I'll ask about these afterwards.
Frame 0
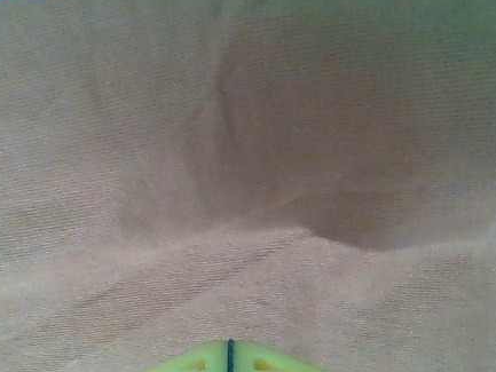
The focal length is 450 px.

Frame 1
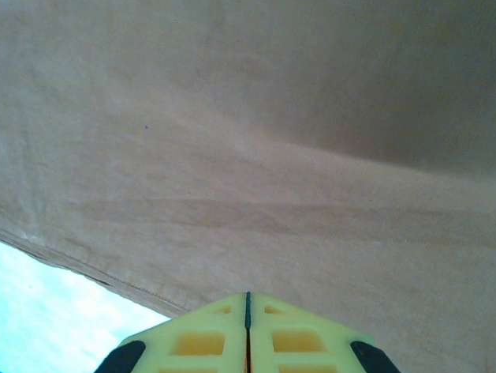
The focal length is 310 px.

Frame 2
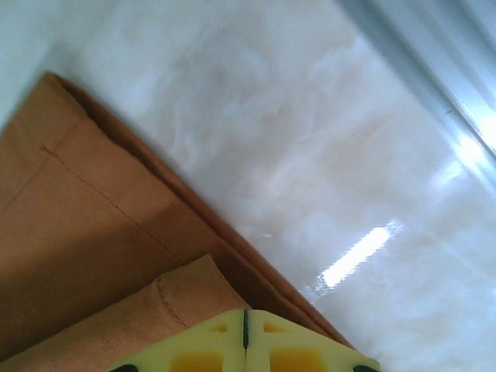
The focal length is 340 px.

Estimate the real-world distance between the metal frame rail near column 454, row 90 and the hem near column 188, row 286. That's roughly 4.5 inches.
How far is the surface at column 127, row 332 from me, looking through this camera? The depth is 4.7 inches.
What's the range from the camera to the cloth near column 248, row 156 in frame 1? Roughly 6.0 inches.
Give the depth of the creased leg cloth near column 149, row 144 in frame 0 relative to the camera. Its depth is about 4.5 inches.
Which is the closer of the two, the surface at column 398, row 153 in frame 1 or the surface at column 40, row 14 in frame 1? The surface at column 398, row 153 in frame 1 is nearer the lens.
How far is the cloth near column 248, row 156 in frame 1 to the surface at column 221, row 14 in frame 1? Around 2.5 inches.
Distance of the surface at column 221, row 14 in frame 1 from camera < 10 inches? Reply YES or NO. YES
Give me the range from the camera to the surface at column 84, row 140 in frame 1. About 7.5 inches.
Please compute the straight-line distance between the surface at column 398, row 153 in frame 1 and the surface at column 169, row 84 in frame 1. 4.4 inches or so.
